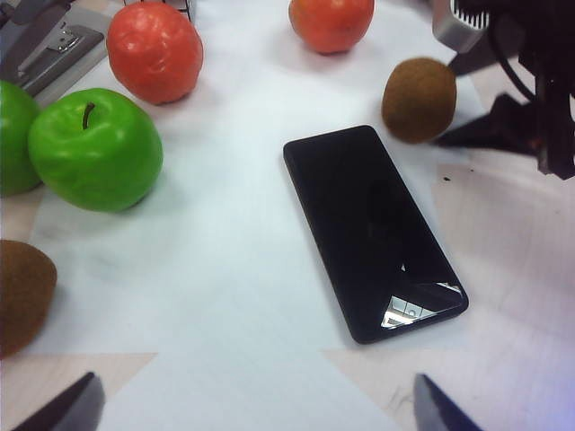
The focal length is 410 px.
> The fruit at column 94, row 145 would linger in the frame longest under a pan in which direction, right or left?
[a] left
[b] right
a
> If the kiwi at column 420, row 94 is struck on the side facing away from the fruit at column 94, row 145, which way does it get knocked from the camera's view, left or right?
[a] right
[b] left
b
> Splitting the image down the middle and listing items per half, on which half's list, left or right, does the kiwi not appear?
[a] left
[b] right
a
